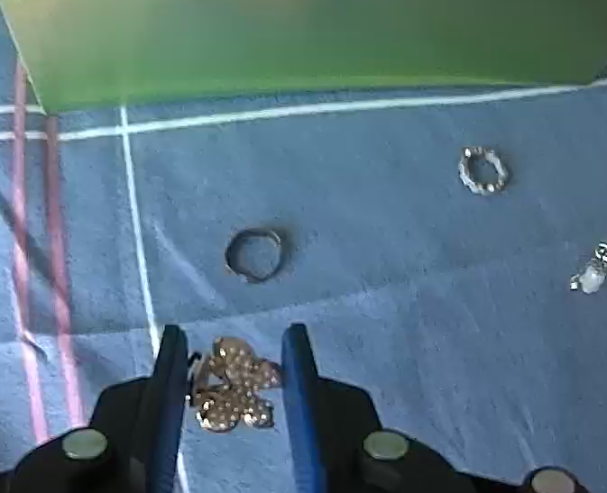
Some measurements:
Compare the depth of point (568,74) and point (67,277). Which is farther?
Answer:
point (568,74)
If I'm looking through this camera, how far away is point (115,223)? Report lengths in centimeters.
Answer:
19.7 cm
Tell me how far into the scene point (52,94) sits, measured from the camera. Report lengths in centimeters.
Answer:
19.6 cm
What is the distance between the camera and point (600,114)? Report lengths in centimeters.
Answer:
25.7 cm
Check: point (271,483) nearer than 40 cm to camera?
Answer:
yes
